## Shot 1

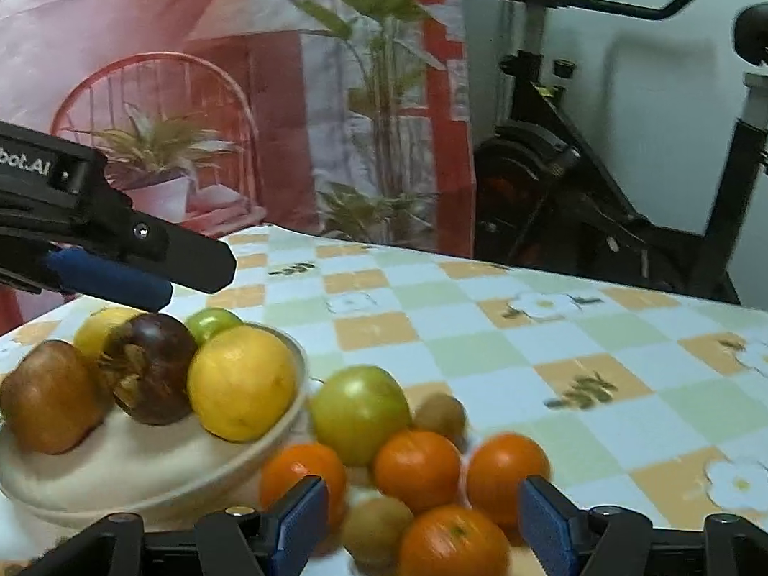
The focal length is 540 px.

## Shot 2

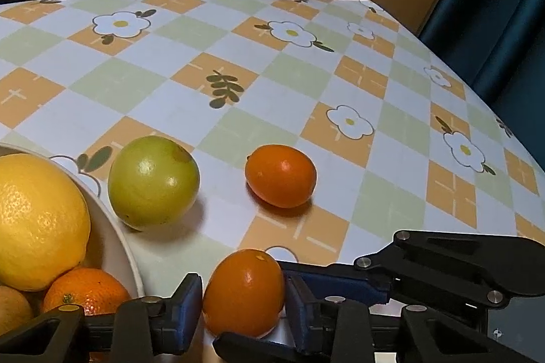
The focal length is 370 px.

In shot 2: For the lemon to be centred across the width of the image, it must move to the right.
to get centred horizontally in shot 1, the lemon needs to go right.
